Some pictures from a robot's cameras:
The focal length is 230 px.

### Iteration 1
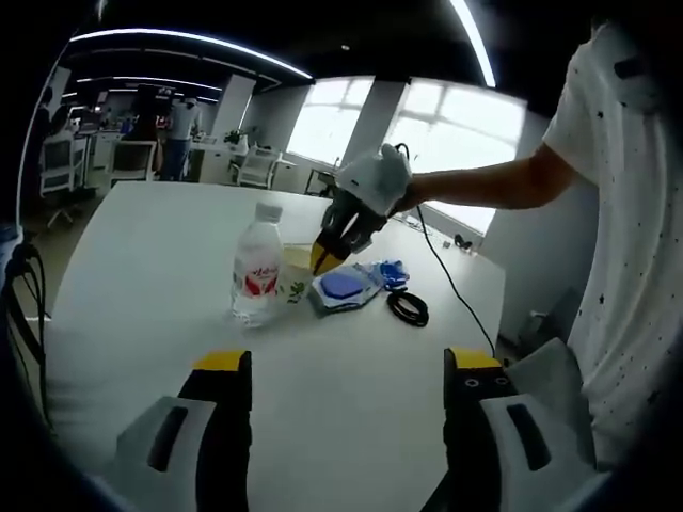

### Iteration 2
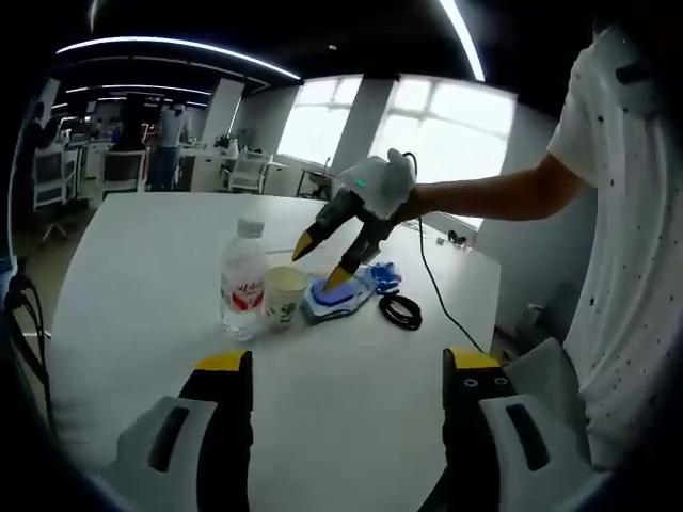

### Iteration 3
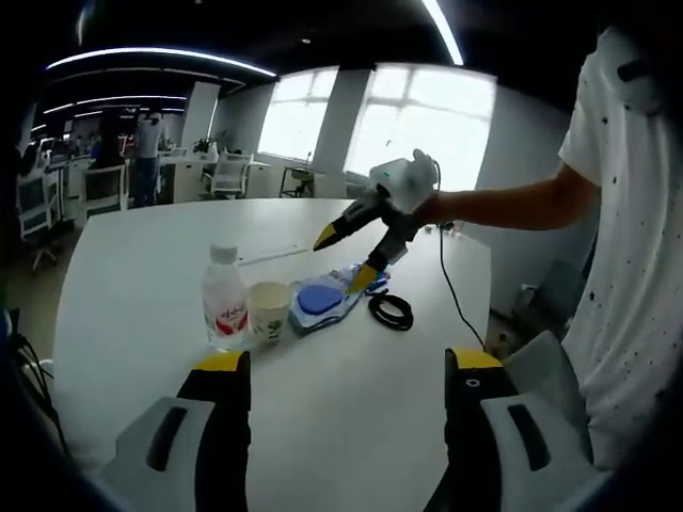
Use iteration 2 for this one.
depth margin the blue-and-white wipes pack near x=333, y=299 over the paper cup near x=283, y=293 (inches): 5.5
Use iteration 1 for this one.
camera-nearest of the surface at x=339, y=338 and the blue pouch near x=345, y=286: surface at x=339, y=338
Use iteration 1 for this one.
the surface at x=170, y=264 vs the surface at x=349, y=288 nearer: surface at x=170, y=264
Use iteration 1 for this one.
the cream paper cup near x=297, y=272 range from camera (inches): 12.2
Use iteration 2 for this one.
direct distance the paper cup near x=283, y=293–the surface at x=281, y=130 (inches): 195.1
